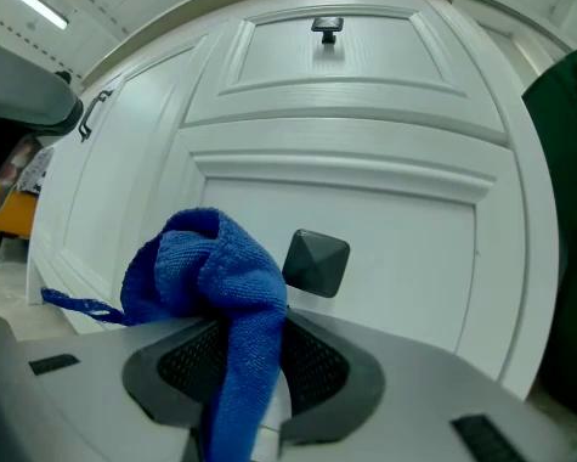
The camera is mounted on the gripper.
Q: What's the range from the camera to the spot at pixel [113, 237]?
[1] 0.093 m
[2] 0.147 m
A: 2
Q: camera to the spot at pixel [401, 170] distance pls
[1] 0.177 m
[2] 0.060 m
[3] 0.103 m
A: 3
Q: Find the distance between the spot at pixel [408, 248] and the camera.
[1] 0.215 m
[2] 0.102 m
A: 2
Q: From the camera, how far is the spot at pixel [357, 145]?
[1] 0.110 m
[2] 0.069 m
A: 1
Q: between the spot at pixel [143, 179] and the spot at pixel [306, 288] which is further from camera
[1] the spot at pixel [143, 179]
[2] the spot at pixel [306, 288]
A: 1
Q: What's the depth of the spot at pixel [146, 221] in this frame?
[1] 0.132 m
[2] 0.074 m
A: 1
